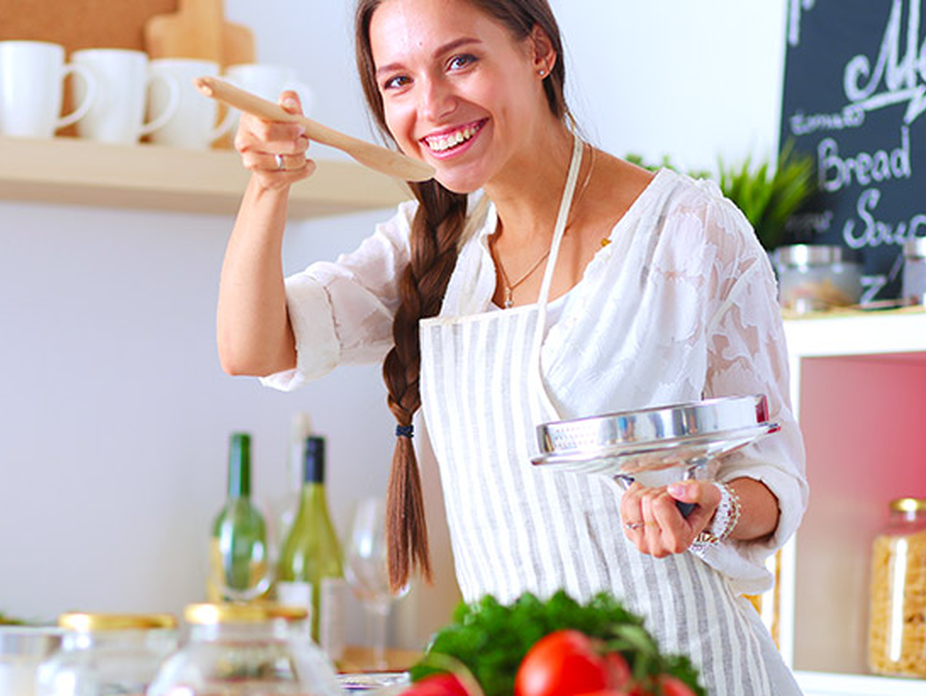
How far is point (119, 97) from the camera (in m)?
3.038
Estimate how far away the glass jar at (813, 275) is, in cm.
284.4
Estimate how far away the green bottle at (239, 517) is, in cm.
327.2
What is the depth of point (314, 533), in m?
3.299
